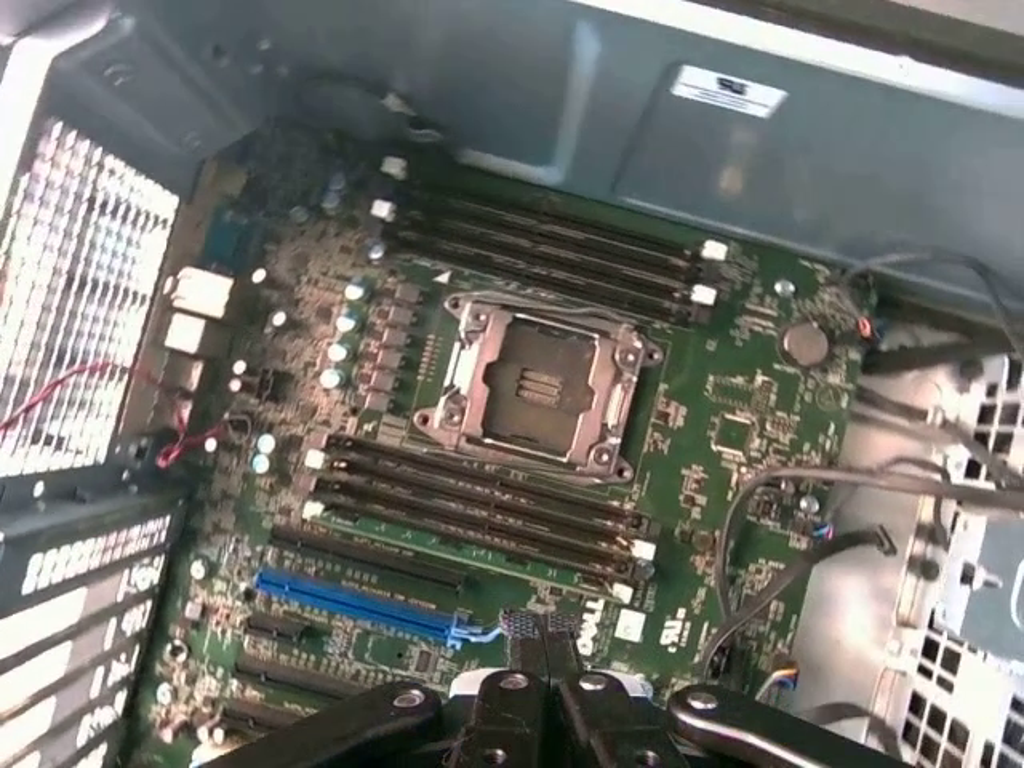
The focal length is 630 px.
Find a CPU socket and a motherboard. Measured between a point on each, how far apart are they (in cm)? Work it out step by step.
CPU socket: at (541, 376), depth ≈ 29.1 cm
Motherboard: at (503, 392), depth ≈ 29.0 cm
Difference across the image ≈ 1.9 cm
Depth difference = 29.1 − 29.0 = 0.1 cm
Straight-line distance = √(difference across the image² + depth difference²) = √(1.9² + 0.1²) = 1.9 cm
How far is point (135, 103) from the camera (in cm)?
20.1
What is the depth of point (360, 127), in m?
0.28
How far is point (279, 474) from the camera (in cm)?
29.1
